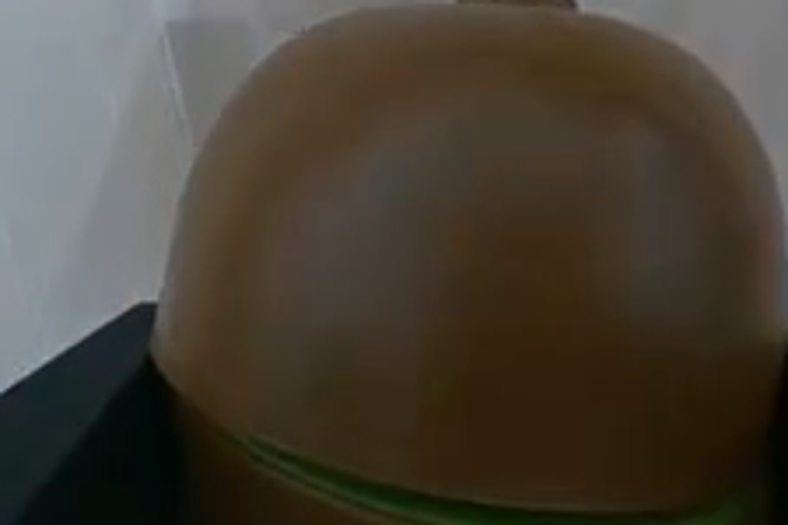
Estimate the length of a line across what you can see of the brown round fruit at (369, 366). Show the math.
Physical size ≈ 4.9 cm
Opposite edges: (152, 340), (771, 416)
Apparent size = √((771 − 152)² + (416 − 340)²) = 624 px
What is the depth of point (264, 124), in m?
0.087
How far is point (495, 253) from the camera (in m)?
0.081
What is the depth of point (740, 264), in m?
0.087
